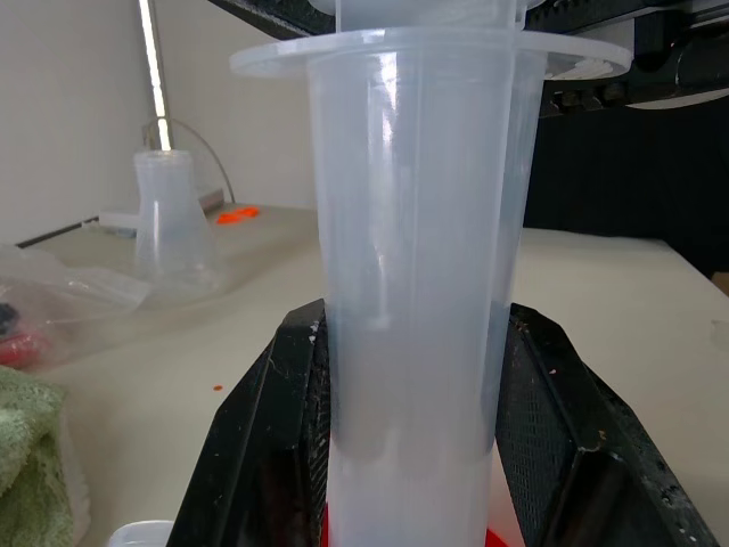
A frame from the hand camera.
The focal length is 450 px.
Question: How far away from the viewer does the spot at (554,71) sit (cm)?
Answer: 7.2 cm, roughly.

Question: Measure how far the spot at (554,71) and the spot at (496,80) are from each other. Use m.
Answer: Roughly 0.015 m.

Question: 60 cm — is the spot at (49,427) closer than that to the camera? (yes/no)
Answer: Yes.

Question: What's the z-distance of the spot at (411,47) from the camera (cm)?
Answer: It's roughly 6.2 cm from the lens.

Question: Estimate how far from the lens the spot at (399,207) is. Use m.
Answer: Roughly 0.070 m.

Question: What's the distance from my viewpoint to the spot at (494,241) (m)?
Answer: 0.072 m from the camera.

